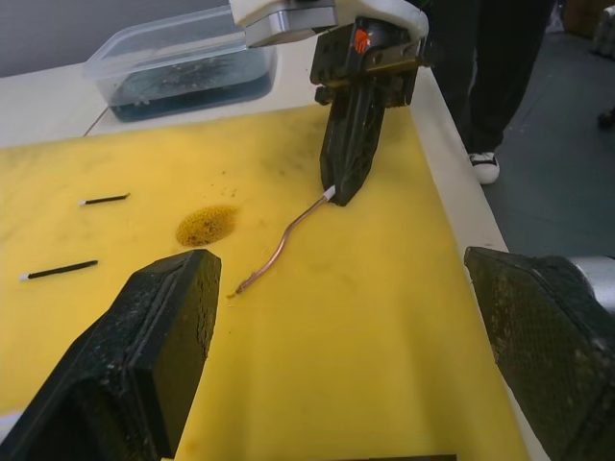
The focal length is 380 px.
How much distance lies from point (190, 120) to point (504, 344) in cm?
38.4

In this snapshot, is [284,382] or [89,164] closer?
[284,382]

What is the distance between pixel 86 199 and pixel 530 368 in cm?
32.3

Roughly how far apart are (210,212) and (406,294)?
0.144 m

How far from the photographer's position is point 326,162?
0.249 meters

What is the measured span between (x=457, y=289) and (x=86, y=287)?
21.5cm

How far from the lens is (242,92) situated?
1.356ft

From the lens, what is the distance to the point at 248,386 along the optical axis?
0.169m

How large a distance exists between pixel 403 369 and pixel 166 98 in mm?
385

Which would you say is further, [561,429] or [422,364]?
[422,364]

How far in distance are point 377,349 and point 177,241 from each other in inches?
5.77

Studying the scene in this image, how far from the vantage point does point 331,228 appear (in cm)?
23.0

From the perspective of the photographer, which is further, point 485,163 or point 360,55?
point 485,163

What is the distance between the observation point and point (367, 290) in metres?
0.195

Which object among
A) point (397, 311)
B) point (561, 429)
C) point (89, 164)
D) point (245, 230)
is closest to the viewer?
point (561, 429)

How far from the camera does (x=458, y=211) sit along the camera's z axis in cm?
22.9

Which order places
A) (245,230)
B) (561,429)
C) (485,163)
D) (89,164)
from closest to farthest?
(561,429)
(245,230)
(89,164)
(485,163)

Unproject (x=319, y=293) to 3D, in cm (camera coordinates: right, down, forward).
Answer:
(0.6, 3.2, 19.9)

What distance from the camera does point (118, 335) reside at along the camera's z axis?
60 millimetres

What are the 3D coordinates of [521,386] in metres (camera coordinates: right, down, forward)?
(0.043, 0.031, 0.077)

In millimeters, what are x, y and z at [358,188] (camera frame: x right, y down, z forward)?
(32, -28, 244)

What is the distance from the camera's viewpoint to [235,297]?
0.206m

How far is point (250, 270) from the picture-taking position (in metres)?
0.218
